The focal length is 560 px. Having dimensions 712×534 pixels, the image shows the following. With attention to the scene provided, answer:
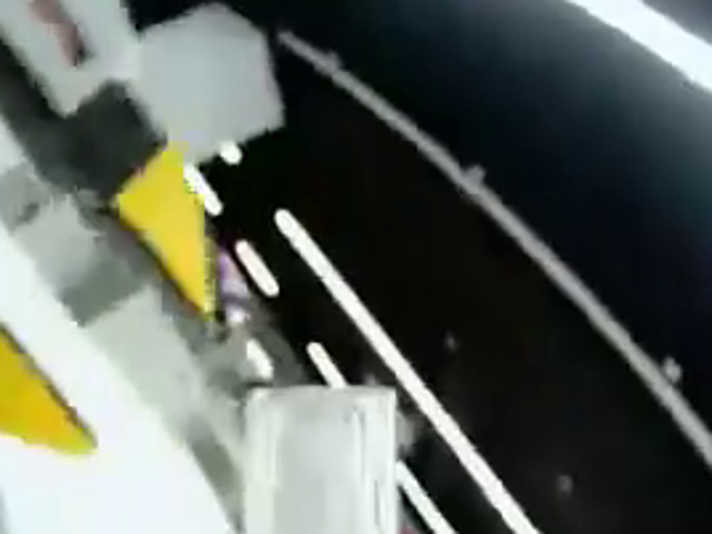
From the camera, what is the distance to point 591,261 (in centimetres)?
279.5

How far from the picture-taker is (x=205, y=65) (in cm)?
427.6

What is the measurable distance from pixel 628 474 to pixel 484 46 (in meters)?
2.597

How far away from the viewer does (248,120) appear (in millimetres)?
4659

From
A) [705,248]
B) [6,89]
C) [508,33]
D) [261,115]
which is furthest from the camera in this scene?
[261,115]

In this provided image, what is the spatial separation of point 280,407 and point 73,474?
342 millimetres

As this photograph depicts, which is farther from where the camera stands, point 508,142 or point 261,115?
point 261,115

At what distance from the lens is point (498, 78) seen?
2.931m

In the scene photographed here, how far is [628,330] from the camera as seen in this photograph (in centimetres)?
267.1

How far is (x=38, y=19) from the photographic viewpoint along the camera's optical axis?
108 mm

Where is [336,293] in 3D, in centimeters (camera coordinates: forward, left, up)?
(544.4, 19.1, -25.4)

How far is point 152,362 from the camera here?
2673 millimetres

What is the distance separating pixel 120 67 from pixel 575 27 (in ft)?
8.922

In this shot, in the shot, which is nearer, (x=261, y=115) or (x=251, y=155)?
(x=261, y=115)

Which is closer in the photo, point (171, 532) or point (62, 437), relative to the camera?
point (62, 437)

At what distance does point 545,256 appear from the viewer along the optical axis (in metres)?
2.919

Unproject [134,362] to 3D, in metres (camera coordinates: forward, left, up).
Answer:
(2.663, 1.117, -0.449)

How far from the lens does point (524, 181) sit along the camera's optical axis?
3065 millimetres

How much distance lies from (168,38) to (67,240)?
1.934 m

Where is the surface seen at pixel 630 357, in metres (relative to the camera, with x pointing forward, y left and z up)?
(2.507, -1.345, -0.378)

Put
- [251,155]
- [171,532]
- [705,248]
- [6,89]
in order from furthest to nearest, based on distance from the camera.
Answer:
[251,155] → [705,248] → [171,532] → [6,89]

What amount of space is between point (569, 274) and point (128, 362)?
2312mm

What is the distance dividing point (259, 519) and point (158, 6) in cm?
483.9
